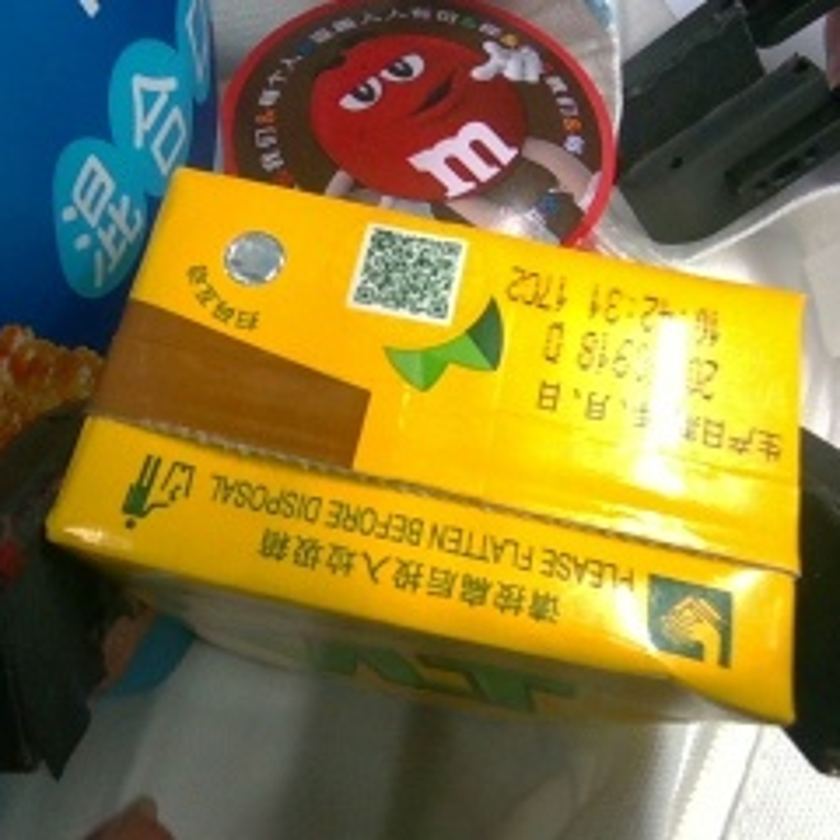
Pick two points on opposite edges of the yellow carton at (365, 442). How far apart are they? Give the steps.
Actual size ≈ 6.2 cm
Opposite edges: (99, 387), (795, 531)
Size in the image = √((795 - 99)² + (531 - 387)²) = 711 px
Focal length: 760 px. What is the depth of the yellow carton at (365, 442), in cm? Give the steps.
Depth = focal length × actual size / size in the image = 760 × 6.2 / 711 = 6.6 cm
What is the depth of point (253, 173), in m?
0.115
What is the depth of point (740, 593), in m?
0.062
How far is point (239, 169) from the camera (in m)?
0.115
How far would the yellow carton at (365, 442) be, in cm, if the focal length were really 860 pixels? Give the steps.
Depth = focal length × actual size / size in the image = 860 × 6.2 / 711 = 7.5 cm
